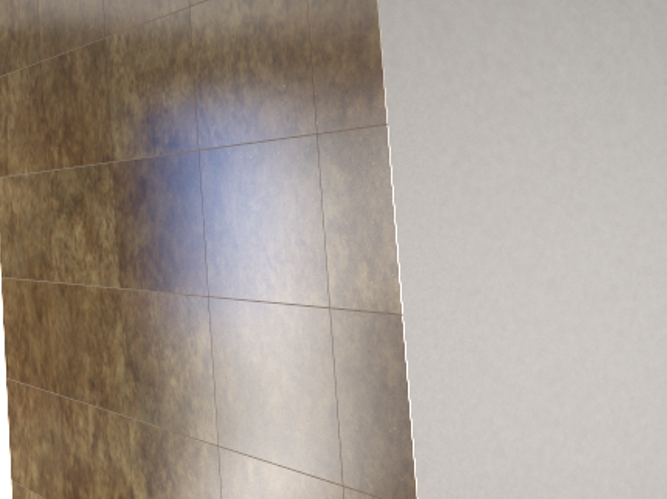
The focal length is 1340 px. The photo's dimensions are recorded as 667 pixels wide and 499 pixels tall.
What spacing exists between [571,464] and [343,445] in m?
0.45

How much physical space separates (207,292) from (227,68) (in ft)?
1.85

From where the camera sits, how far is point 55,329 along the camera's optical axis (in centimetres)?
434

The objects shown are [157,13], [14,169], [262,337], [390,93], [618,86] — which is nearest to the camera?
[390,93]

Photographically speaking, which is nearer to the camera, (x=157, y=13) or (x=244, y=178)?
(x=244, y=178)

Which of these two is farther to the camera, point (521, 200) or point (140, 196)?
point (140, 196)

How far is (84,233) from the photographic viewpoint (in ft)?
13.3

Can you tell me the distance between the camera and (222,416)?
3.29 m

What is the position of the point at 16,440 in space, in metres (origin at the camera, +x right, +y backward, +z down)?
(-1.11, -4.78, 0.66)

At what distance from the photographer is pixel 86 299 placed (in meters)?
4.07

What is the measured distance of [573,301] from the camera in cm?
277

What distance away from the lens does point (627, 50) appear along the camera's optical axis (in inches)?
112

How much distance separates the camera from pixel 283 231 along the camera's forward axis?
9.67 feet

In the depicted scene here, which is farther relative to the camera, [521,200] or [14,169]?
[14,169]

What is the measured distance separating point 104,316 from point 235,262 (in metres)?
0.90

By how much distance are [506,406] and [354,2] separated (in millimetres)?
839

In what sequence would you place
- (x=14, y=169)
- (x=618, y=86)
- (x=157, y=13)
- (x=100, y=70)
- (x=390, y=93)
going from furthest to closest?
(x=14, y=169) → (x=100, y=70) → (x=157, y=13) → (x=618, y=86) → (x=390, y=93)

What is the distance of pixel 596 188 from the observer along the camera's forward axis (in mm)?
2805

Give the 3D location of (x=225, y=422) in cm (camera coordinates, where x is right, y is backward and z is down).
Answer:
(-26, -328, 40)

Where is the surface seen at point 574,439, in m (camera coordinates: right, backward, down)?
(0.47, -2.77, 0.37)

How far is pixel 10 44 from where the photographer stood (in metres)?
4.57

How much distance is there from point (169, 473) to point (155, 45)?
112 cm

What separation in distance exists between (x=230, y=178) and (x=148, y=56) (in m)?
0.56
